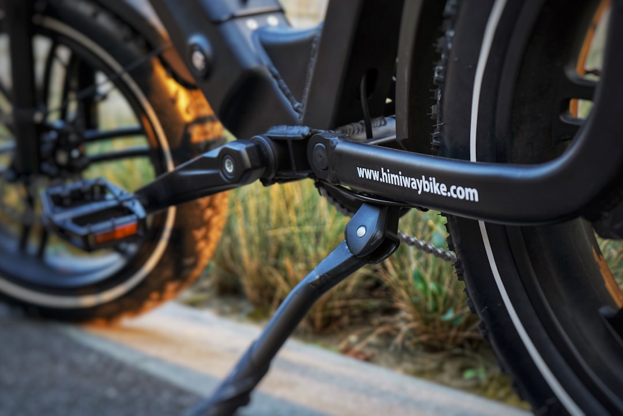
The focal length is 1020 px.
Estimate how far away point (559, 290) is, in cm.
90.8
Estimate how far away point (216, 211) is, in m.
1.309
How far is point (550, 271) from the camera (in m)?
0.907
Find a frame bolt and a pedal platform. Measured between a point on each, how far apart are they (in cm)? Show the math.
Frame bolt: pixel (201, 55), depth ≈ 110.8 cm
Pedal platform: pixel (93, 214), depth ≈ 124.2 cm
Gap across the image ≈ 22.6 cm
Depth gap = 124.2 − 110.8 = 13.4 cm
Straight-line distance = √(gap across the image² + depth gap²) = √(22.6² + 13.4²) = 26.3 cm
